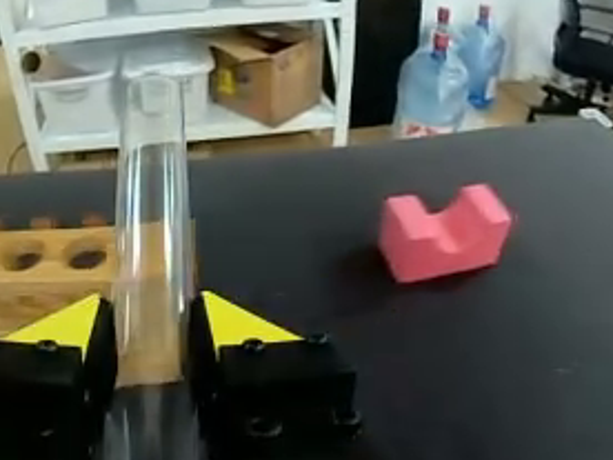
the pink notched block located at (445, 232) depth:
1.0 ft
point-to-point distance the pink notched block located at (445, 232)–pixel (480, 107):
6.7 ft
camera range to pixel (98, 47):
5.1 ft
